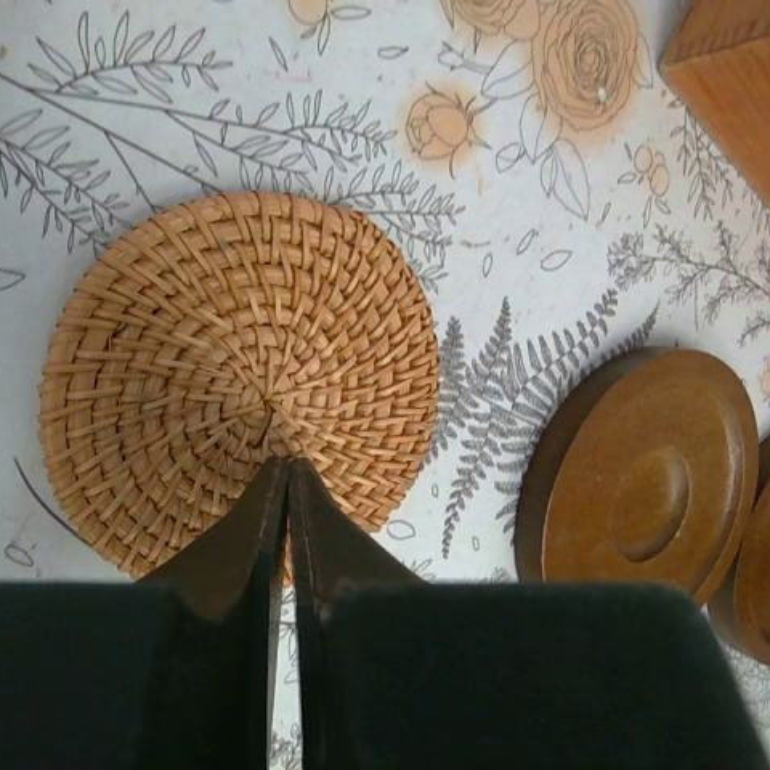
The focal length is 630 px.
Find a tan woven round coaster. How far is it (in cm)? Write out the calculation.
Pixel: (252, 328)
Edge pixels: (40, 413), (434, 336)
Size in the image = sqrt((434 - 40)^2 + (413 - 336)^2) = 401 px
Actual size: about 9.5 cm
Depth = focal length * actual size / size in the image = 630 * 9.5 / 401 = 14.9 cm
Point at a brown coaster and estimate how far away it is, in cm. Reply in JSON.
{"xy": [640, 480], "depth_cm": 20.7}
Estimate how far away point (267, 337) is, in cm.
14.2
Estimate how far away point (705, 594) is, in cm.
23.1
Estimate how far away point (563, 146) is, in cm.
17.7
